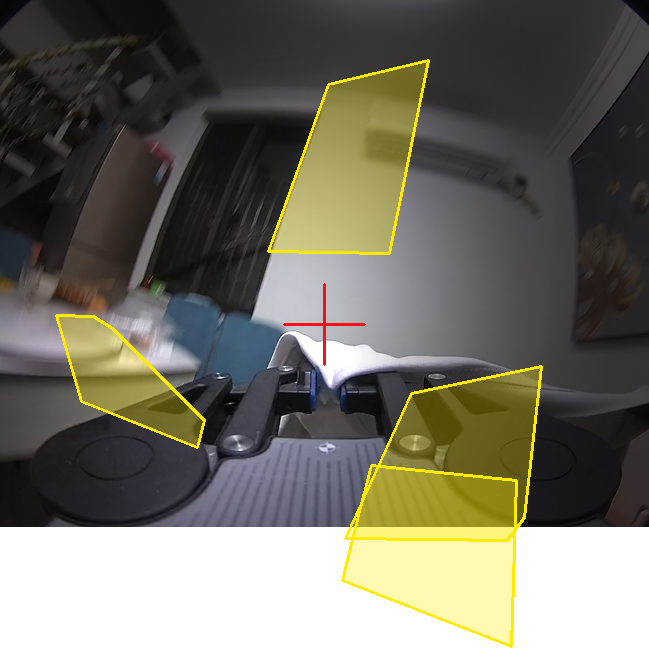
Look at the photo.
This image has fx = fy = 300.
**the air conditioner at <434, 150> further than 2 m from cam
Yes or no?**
no

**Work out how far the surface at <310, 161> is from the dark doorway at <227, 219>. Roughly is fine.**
roughly 0.6 m

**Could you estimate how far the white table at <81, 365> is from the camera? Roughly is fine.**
roughly 0.4 m

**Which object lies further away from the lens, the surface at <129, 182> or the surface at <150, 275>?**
the surface at <150, 275>

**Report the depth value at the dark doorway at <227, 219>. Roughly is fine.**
roughly 1.9 m

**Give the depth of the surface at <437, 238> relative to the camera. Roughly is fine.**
roughly 1.5 m

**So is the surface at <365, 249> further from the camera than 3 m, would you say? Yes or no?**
no

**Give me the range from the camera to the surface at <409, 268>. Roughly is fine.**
roughly 1.5 m

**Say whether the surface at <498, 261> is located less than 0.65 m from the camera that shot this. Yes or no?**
no

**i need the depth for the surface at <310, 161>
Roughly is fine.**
roughly 1.7 m

